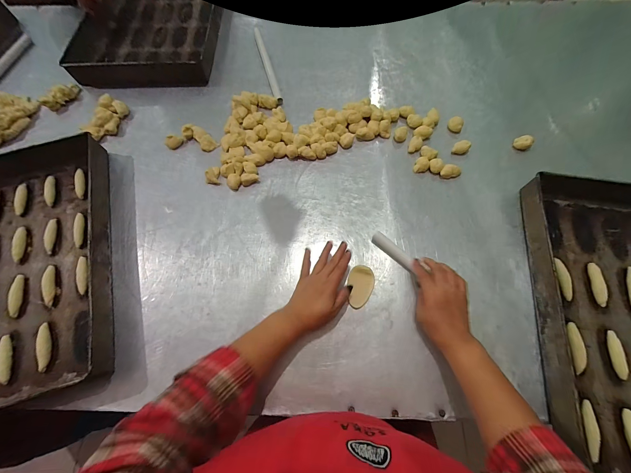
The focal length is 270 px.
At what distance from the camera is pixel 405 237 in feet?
1.753

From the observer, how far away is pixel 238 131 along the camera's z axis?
0.628 meters

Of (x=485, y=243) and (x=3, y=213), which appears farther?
(x=3, y=213)

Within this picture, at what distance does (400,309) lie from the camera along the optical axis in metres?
0.483

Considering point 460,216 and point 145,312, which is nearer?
point 145,312

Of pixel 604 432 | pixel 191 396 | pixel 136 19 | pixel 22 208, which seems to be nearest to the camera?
pixel 191 396

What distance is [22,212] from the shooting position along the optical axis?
23.09 inches

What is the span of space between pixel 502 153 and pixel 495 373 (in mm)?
473

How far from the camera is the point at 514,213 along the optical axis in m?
0.555

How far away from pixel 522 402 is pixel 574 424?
104 mm

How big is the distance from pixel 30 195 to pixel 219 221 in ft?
1.467

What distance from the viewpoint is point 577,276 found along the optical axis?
19.33 inches

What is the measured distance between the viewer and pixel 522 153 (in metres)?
0.615

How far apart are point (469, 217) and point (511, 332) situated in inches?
8.82

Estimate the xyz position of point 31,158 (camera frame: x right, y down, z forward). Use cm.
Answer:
(-64.8, -17.9, 61.0)

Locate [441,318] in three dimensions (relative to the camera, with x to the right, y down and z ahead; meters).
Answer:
(0.200, 0.130, 0.424)

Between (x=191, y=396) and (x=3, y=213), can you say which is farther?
(x=3, y=213)

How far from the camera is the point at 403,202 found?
1.854 feet

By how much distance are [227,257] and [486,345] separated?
0.495 metres

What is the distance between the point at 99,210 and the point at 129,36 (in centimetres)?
64.4

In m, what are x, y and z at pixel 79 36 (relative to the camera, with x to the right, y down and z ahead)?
(-0.660, -0.560, 0.746)

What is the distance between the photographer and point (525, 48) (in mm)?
720

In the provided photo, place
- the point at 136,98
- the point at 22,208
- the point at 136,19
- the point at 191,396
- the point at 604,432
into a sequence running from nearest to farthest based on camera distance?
1. the point at 191,396
2. the point at 604,432
3. the point at 22,208
4. the point at 136,98
5. the point at 136,19
